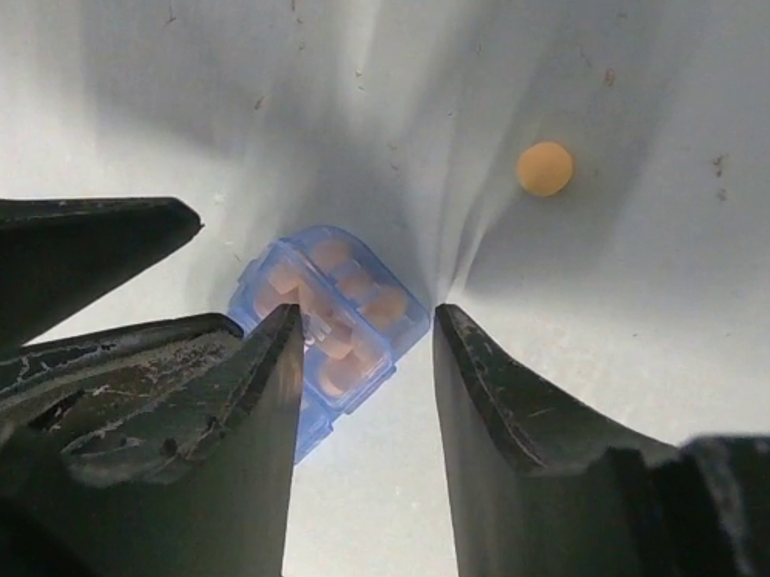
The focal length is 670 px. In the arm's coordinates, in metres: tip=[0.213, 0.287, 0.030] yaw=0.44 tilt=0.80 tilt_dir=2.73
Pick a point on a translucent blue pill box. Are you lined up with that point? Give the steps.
Translucent blue pill box: at (318, 270)
Spot straight below the gripper: (371, 316)
Gap right in the image: about -0.017 m
Gap up in the image: about 0.007 m
Image right, in the arm's axes = (cos(yaw), sin(yaw)) = (cos(0.44), sin(0.44)) = (0.905, 0.426)
Image up, in the arm's axes = (-sin(yaw), cos(yaw)) = (-0.426, 0.905)
Move = gap right * image right + gap up * image up = -0.017 * (0.905, 0.426) + 0.007 * (-0.426, 0.905) = (-0.018, -0.001) m
Target = tip + move = (0.213, 0.287) + (-0.018, -0.001) = (0.195, 0.286) m
Distance to move = sqrt((-0.018)^2 + (-0.001)^2) = 0.018 m
Lined up (within 0.02 m)? 0.018 < 0.02, so yes
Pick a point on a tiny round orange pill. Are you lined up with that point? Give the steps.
Tiny round orange pill: at (545, 165)
Spot straight below the gripper: (371, 316)
Gap right in the image: about 0.034 m
Gap up in the image: about 0.036 m
Image right, in the arm's axes = (cos(yaw), sin(yaw)) = (cos(0.44), sin(0.44)) = (0.905, 0.426)
Image up, in the arm's axes = (-sin(yaw), cos(yaw)) = (-0.426, 0.905)
Move = gap right * image right + gap up * image up = 0.034 * (0.905, 0.426) + 0.036 * (-0.426, 0.905) = (0.015, 0.047) m
Target = tip + move = (0.213, 0.287) + (0.015, 0.047) = (0.228, 0.334) m
Distance to move = sqrt(0.015^2 + 0.047^2) = 0.049 m
Lined up (within 0.02 m)? 0.049 >= 0.02, so no
